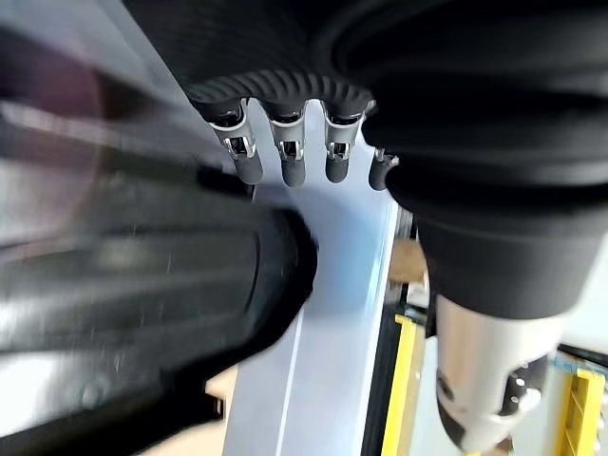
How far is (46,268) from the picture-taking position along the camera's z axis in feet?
0.526

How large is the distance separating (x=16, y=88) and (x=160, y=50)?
0.406ft

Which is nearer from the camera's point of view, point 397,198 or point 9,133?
point 397,198

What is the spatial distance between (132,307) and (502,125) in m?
0.224

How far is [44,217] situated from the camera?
156mm

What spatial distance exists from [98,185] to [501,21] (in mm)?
200

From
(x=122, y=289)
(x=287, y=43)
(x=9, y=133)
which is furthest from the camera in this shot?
(x=122, y=289)

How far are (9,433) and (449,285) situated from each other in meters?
0.234

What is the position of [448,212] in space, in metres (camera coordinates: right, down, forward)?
(0.030, -0.007, 0.064)

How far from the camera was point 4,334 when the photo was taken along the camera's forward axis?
0.491 feet

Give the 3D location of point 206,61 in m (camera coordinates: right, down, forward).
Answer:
(-0.026, -0.046, 0.074)

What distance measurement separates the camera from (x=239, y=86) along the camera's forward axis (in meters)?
0.082

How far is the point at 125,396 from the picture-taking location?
0.209 meters

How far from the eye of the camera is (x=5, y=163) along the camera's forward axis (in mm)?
140

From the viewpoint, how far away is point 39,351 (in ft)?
0.537

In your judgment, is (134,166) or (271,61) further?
(134,166)

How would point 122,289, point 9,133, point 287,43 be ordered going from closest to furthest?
point 287,43 < point 9,133 < point 122,289

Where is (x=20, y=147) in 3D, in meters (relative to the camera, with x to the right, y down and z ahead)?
(-0.141, -0.047, 0.144)

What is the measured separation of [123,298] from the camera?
0.641 ft

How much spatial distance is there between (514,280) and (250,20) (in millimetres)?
78

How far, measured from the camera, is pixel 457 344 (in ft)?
0.287

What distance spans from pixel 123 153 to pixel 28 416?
16.0cm

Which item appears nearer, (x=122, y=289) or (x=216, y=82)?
(x=216, y=82)
